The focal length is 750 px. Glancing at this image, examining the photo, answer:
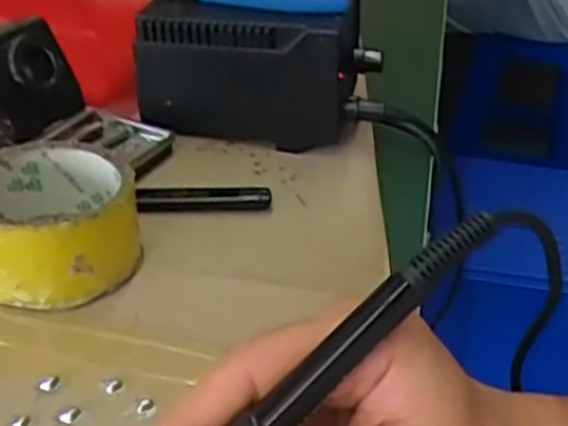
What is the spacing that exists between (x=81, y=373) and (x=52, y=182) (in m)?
0.132

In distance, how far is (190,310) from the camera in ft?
1.221

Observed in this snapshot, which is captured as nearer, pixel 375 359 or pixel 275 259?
pixel 375 359

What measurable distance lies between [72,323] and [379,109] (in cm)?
25.2

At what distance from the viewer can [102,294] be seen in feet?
1.247

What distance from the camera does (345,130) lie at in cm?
51.4

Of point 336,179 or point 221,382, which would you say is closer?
point 221,382

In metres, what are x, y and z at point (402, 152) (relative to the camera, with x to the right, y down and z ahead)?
(0.086, -0.044, 0.539)

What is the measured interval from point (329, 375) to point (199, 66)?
0.317 metres

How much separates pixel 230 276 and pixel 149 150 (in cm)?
14.0

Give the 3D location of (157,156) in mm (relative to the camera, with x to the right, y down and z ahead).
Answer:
(-84, -38, 508)

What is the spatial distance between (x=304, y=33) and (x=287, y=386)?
293 millimetres

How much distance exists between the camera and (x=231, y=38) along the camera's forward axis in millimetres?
480

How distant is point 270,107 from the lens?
50.0cm

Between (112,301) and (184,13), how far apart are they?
0.228 m

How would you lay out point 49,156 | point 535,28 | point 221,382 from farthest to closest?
1. point 535,28
2. point 49,156
3. point 221,382

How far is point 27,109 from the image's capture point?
472mm

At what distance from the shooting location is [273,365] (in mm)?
228

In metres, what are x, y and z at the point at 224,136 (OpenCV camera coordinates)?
(-0.041, -0.053, 0.524)

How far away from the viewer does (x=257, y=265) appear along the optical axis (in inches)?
16.10

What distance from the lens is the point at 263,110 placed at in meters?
0.502

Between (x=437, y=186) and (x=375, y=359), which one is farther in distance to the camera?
(x=437, y=186)

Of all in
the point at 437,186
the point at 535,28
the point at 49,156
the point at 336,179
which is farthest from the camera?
the point at 535,28
